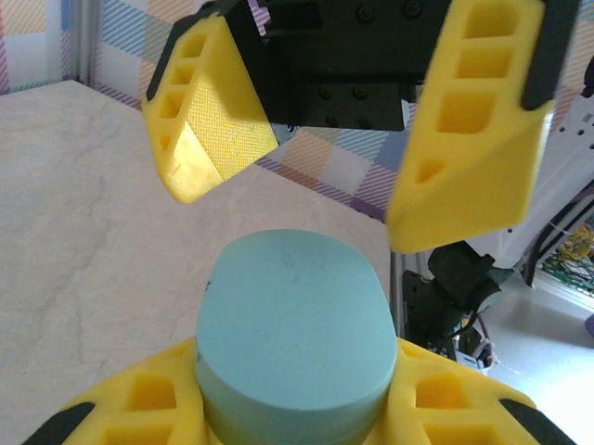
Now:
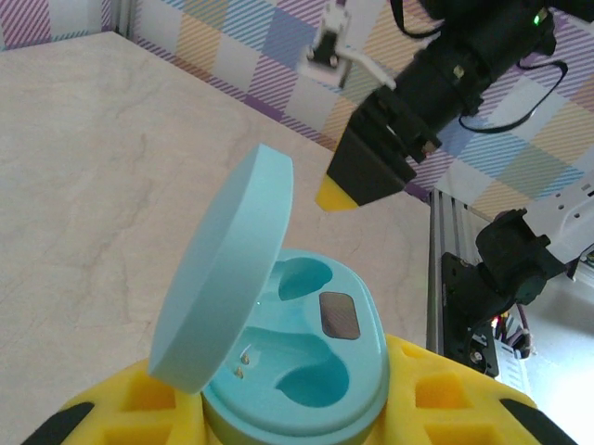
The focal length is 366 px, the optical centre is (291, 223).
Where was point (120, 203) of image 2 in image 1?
[76, 245]
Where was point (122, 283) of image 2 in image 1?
[77, 324]
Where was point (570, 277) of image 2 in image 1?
[529, 285]
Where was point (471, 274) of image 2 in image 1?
[431, 291]
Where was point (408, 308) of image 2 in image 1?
hidden
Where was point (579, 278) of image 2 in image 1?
[538, 285]
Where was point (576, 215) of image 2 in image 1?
[509, 230]
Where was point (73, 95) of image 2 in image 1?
[31, 142]
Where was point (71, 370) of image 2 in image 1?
[18, 418]
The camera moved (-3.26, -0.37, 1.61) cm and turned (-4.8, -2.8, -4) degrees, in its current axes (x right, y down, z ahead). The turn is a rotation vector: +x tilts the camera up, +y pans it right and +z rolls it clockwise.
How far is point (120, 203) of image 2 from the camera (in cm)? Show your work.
In image 1: (76, 245)
Lens distortion: small
Without the rotation = (76, 245) rotated by (4.8, 2.8, 4) degrees = (99, 200)
Parallax in x = 99 - 120 = -21 px
Pixels from centre = 99 - 291 = -192 px
Depth = (focal length * move right - pixels from centre * move ahead) / parallax = (366 * (-3.26) - (-192) * 1.61) / (-21) = (-1193.16 - (-309.12)) / (-21) = -884.04 / (-21) = 42.1 cm
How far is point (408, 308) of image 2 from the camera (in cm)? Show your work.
In image 1: hidden, so can't triangulate
Depth by eye ≈ 47.1 cm
